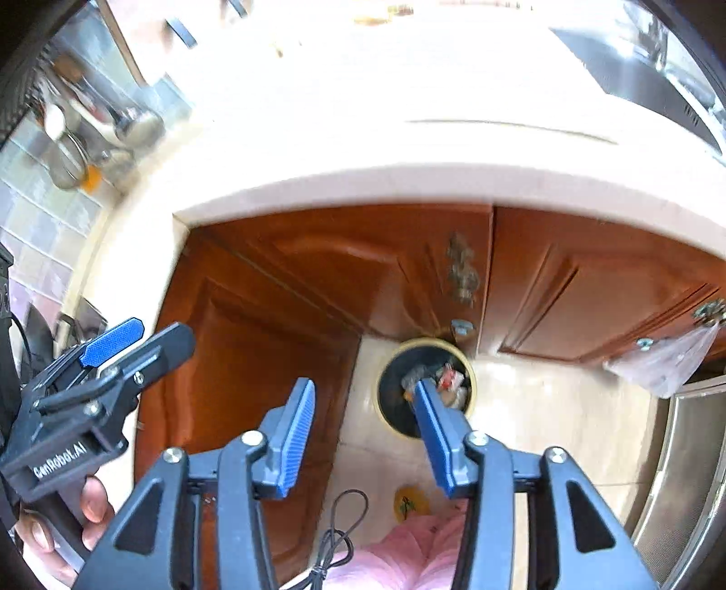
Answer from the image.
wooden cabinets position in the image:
x=318, y=272
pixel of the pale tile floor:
x=545, y=409
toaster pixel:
No toaster in view.
